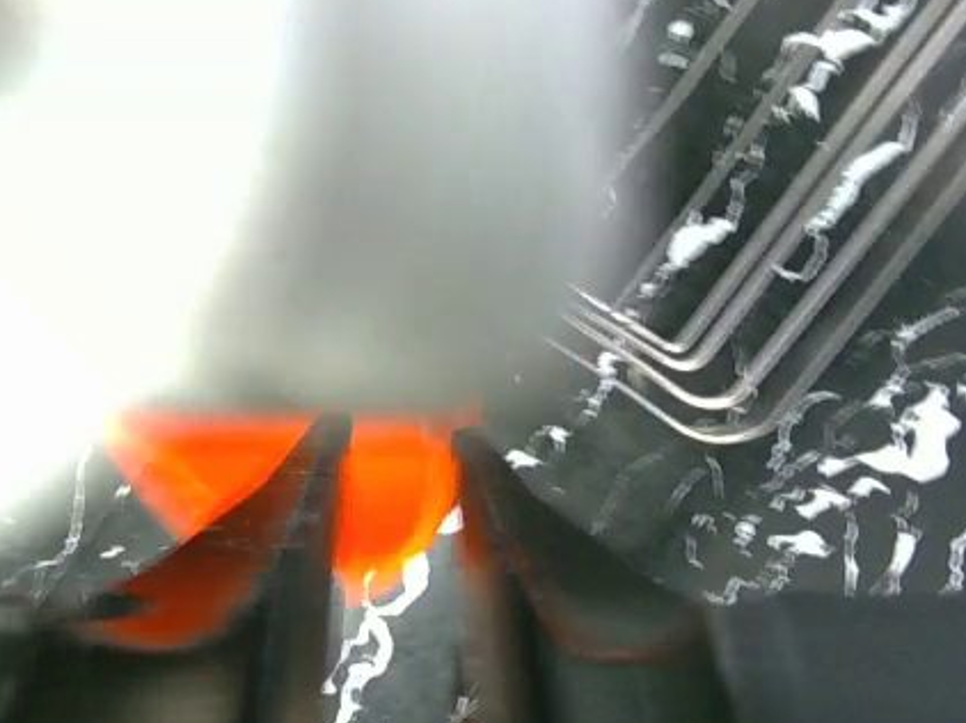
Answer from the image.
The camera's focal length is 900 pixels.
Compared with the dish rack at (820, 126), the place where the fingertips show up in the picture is lower.
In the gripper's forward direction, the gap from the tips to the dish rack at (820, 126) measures 21.1 centimeters.
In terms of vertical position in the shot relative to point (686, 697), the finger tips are further up.
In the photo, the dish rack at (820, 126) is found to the right of the gripper.
